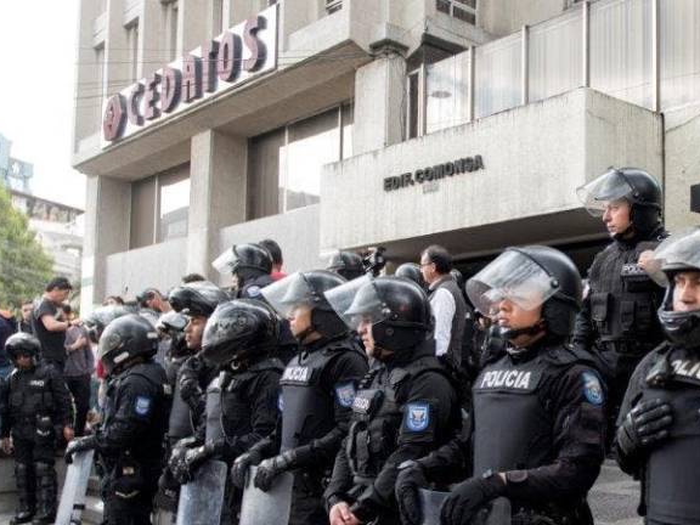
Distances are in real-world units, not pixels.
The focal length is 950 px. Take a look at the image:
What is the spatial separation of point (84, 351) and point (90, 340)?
15 cm

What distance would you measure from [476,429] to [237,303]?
2540mm

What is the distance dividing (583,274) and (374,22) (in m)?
5.68

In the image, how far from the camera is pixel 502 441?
11.7 ft

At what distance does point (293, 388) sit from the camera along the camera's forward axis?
5.14m

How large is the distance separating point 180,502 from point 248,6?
1623 centimetres

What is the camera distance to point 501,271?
13.1 ft

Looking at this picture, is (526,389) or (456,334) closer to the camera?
(526,389)

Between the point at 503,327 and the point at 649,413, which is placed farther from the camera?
the point at 503,327

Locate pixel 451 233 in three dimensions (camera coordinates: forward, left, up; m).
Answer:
(14.31, -1.53, 0.43)

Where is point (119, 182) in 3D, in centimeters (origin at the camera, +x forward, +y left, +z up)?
(2638, 629, 218)

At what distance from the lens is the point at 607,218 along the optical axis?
5214mm

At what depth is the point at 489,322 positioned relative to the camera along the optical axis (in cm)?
829

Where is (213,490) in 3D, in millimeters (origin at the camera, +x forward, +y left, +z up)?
(5660, 805, -1343)

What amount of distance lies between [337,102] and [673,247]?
16.0 meters

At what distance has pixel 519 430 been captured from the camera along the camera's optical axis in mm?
3541

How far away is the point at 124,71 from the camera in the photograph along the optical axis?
25.0 metres

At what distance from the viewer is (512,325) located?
12.5ft

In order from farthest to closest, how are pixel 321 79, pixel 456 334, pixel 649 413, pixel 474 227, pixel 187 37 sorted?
1. pixel 187 37
2. pixel 321 79
3. pixel 474 227
4. pixel 456 334
5. pixel 649 413

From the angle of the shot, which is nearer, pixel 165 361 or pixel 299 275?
pixel 299 275

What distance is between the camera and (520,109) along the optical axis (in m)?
12.8

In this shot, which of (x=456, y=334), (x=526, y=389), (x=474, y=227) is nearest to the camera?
(x=526, y=389)

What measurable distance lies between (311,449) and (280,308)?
1055 mm
